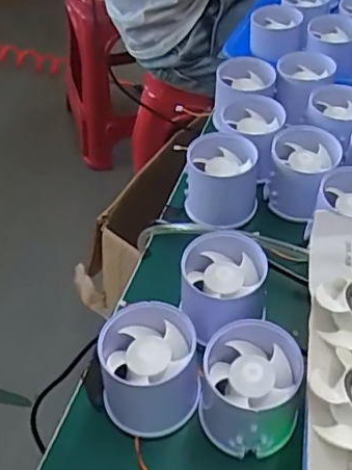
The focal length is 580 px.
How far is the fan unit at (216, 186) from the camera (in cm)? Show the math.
Endpoints: (222, 132), (222, 228)
Real size ≈ 7.3 cm
Size in the image = 228 − 132 = 96 px
Depth = focal length × real size ÷ size in the image = 580 × 7.3 ÷ 96 = 44.1 cm
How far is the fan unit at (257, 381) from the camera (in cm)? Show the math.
Endpoints: (259, 319), (259, 459)
Real size ≈ 7.6 cm
Size in the image = 459 − 319 = 140 px
Depth = focal length × real size ÷ size in the image = 580 × 7.6 ÷ 140 = 31.5 cm
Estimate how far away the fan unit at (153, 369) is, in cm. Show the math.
Endpoints: (147, 301), (147, 438)
Real size ≈ 7.6 cm
Size in the image = 438 − 301 = 137 px
Depth = focal length × real size ÷ size in the image = 580 × 7.6 ÷ 137 = 32.2 cm
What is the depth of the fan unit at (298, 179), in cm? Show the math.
Endpoints: (319, 128), (275, 214)
Real size ≈ 7.4 cm
Size in the image = √((319 − 275)² + (214 − 128)²) = 97 px
Depth = focal length × real size ÷ size in the image = 580 × 7.4 ÷ 97 = 44.2 cm
